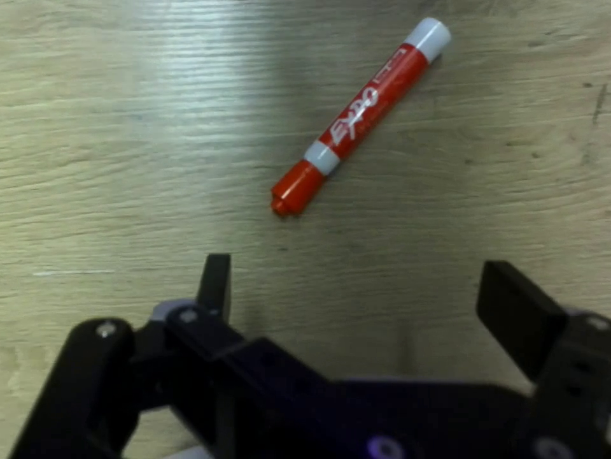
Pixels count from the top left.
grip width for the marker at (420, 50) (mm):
17
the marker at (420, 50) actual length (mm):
121
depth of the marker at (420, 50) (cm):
22.5
